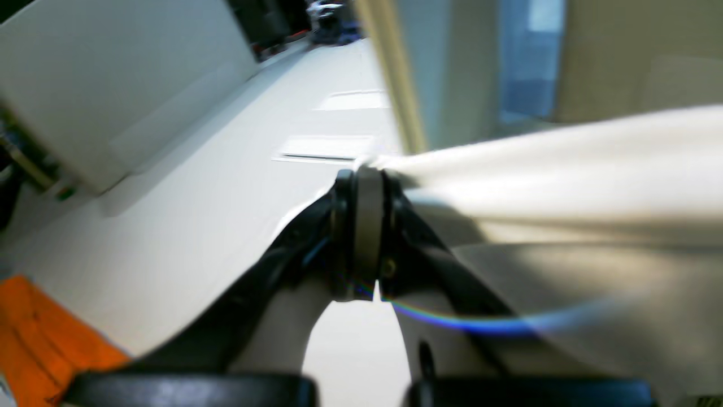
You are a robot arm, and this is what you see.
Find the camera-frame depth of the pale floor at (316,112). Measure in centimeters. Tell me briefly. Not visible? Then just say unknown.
90.2 cm or so.
